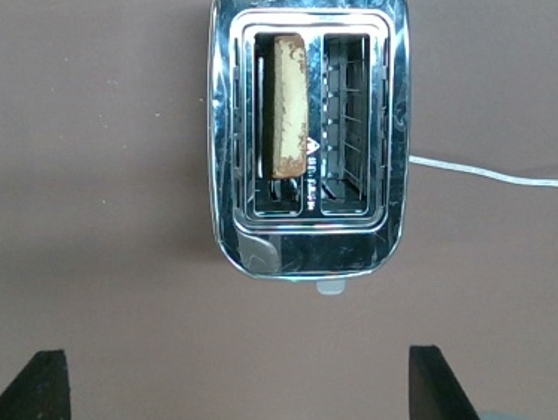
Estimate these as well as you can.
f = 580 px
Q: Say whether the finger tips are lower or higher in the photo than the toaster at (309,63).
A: lower
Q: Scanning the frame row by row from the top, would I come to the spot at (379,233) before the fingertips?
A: yes
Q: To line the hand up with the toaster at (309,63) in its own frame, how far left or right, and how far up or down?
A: right 3.8 cm, up 9.1 cm
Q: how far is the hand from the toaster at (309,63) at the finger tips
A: 30.7 cm
